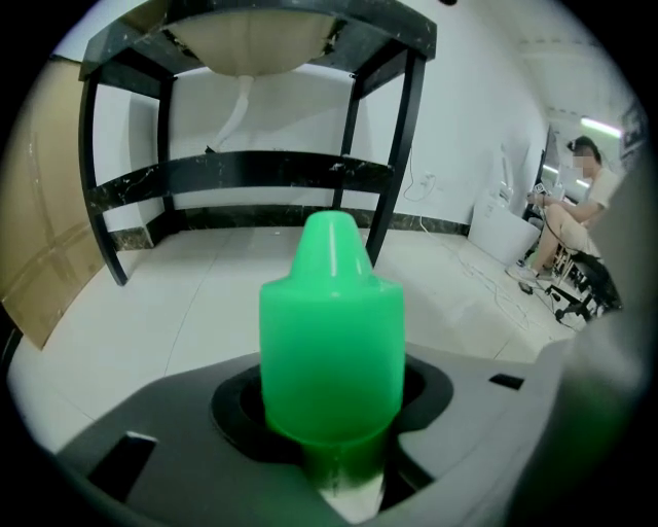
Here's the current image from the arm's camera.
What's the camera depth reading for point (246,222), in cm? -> 77.2
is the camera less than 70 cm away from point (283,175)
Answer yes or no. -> yes
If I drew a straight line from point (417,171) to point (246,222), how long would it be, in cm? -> 108.9
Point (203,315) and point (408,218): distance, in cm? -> 121.9
